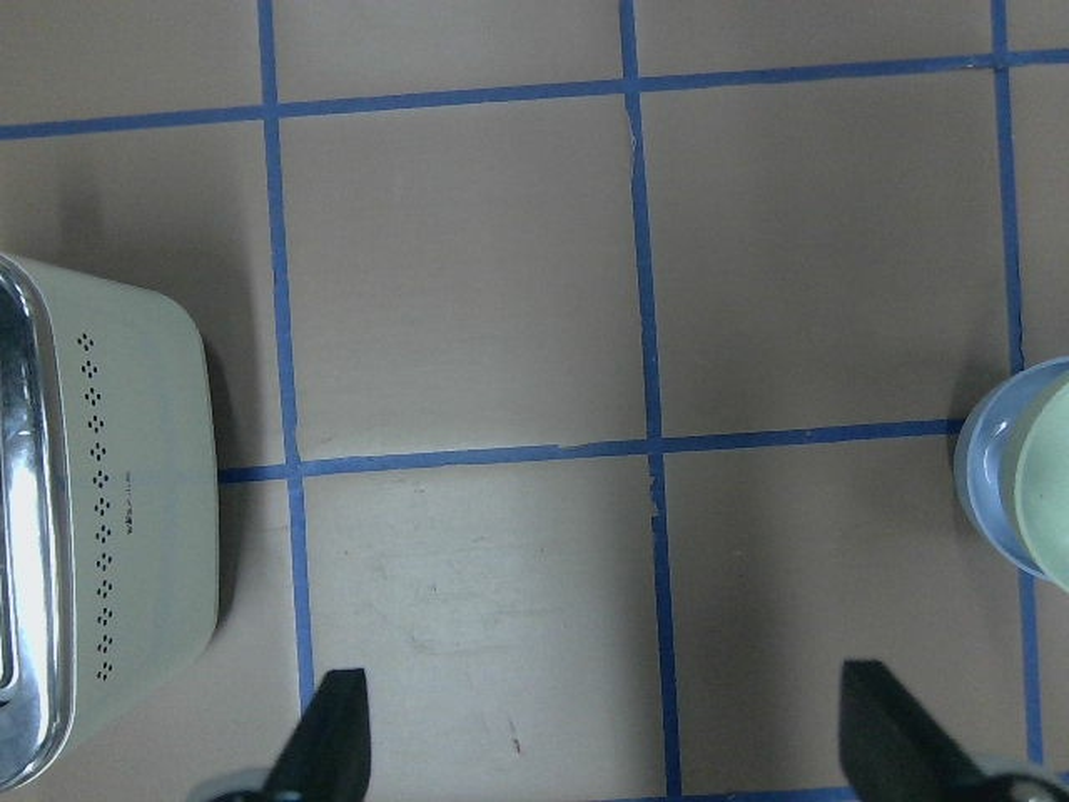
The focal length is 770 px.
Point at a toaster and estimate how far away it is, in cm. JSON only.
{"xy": [117, 535], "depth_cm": 39.1}
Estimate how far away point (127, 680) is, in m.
0.400
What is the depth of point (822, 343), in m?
0.512
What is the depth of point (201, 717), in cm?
52.1
